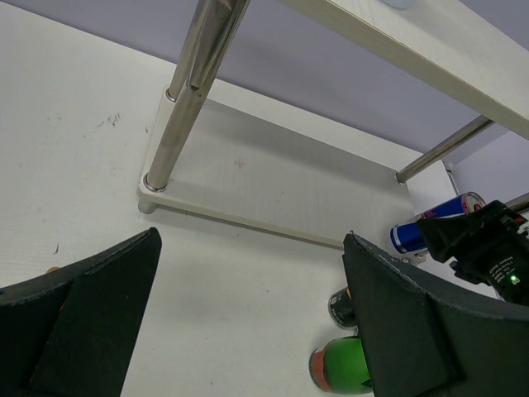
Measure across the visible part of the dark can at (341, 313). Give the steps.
Physical size ≈ 5.5 cm
Opposite edges: (337, 292), (345, 327)
Size in the image = √((345 - 337)² + (327 - 292)²) = 36 px
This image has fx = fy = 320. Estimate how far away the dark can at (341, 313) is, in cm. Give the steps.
Depth = focal length · physical size / size in the image = 320 · 5.5 / 36 = 48.9 cm
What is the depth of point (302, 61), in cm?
63.0
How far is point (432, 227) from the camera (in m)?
0.439
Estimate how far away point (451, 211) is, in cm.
44.9
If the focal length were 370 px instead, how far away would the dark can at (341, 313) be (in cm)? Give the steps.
Depth = focal length · physical size / size in the image = 370 · 5.5 / 36 = 56.5 cm
